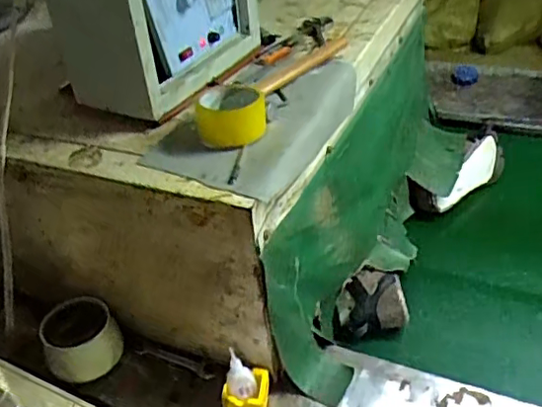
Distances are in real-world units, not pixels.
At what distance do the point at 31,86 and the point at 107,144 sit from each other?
0.183 metres

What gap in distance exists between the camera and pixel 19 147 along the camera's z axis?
849 mm

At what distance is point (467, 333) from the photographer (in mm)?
966

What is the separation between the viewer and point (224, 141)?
0.758 meters

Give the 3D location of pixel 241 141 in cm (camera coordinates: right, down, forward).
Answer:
(-3.9, -8.1, 75.3)

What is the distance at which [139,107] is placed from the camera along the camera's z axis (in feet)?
2.700

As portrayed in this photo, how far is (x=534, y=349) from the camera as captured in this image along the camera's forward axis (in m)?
0.944

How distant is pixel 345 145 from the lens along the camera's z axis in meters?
0.879

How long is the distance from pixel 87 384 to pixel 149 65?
50.2 centimetres

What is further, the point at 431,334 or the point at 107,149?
the point at 431,334

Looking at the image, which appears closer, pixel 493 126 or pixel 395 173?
pixel 395 173

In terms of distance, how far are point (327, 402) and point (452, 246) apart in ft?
1.464

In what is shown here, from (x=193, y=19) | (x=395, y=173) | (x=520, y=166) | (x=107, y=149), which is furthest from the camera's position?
(x=520, y=166)

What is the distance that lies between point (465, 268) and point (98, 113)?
711 millimetres

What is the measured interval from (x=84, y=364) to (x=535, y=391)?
0.696 metres

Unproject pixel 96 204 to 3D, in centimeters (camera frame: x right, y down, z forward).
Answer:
(-24.2, 0.2, 78.3)

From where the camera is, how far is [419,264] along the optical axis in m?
1.045

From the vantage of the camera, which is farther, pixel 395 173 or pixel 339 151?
pixel 395 173

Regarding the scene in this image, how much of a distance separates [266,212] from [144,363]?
0.384 meters

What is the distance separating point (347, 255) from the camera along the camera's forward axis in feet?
3.058

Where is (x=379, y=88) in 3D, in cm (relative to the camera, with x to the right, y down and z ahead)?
(19.0, -20.2, 101.8)

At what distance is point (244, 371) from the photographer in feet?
2.688

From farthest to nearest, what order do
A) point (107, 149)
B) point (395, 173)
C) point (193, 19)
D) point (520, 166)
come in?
point (520, 166)
point (395, 173)
point (193, 19)
point (107, 149)
